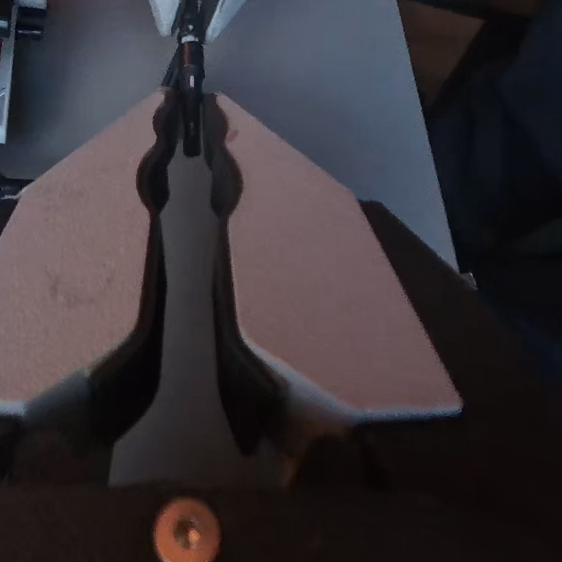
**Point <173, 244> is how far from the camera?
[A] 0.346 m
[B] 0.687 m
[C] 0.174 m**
[C]

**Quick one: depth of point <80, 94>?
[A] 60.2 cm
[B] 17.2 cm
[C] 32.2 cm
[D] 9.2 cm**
[B]

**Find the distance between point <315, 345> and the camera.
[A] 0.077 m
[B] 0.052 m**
[A]

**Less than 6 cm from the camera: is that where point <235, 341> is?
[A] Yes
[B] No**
[B]

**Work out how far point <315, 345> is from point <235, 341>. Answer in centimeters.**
1.0 cm

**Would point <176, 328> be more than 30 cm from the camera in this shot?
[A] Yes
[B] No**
[B]

